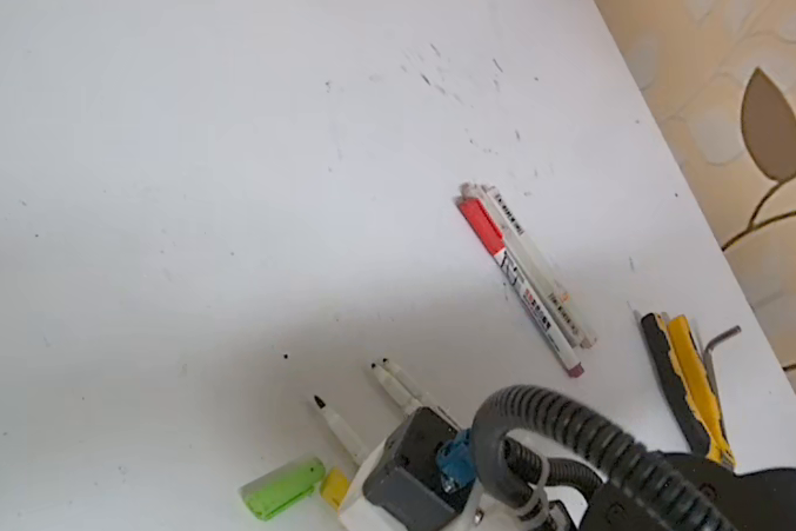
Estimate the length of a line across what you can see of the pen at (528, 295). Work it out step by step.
Physical size ≈ 14.2 cm
Opposite edges: (464, 196), (579, 375)
Size in the image = √((579 − 464)² + (375 − 196)²) = 213 px
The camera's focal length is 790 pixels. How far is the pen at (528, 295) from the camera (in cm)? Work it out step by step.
Distance from the camera = focal length × physical size / size in the image = 790 × 14.2 / 213 = 52.7 cm
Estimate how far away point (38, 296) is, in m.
0.344
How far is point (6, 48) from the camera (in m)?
0.385
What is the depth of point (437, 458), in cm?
27.9
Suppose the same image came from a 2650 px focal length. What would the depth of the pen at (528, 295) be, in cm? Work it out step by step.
Distance from the camera = focal length × physical size / size in the image = 2650 × 14.2 / 213 = 176.7 cm
